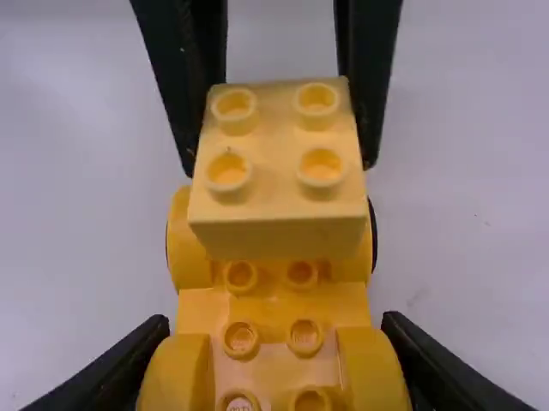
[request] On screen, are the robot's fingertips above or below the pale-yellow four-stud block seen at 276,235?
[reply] below
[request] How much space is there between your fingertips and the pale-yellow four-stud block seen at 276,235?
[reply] 0.042 meters
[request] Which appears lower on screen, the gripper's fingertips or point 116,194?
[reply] the gripper's fingertips
